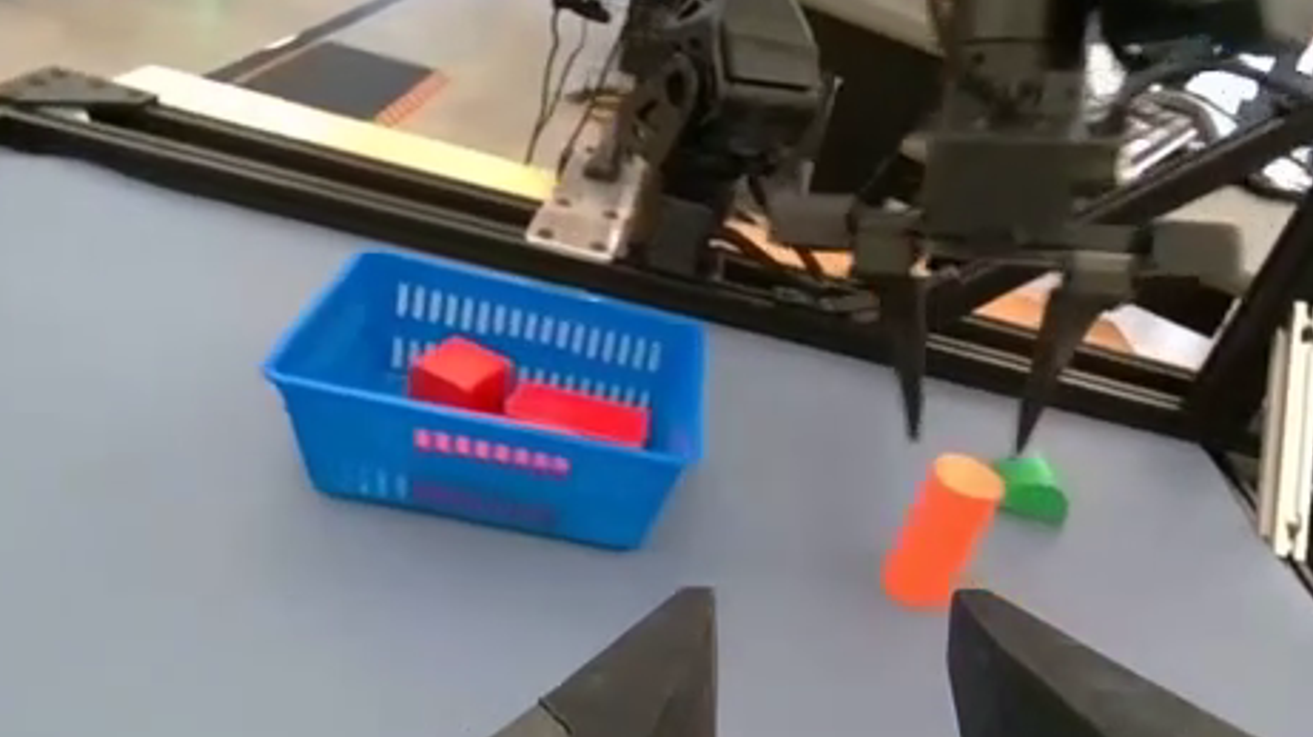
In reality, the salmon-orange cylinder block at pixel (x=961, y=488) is 30 mm wide.
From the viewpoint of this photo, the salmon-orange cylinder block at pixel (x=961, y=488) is 363 mm away.
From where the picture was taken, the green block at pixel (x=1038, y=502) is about 471 mm away.
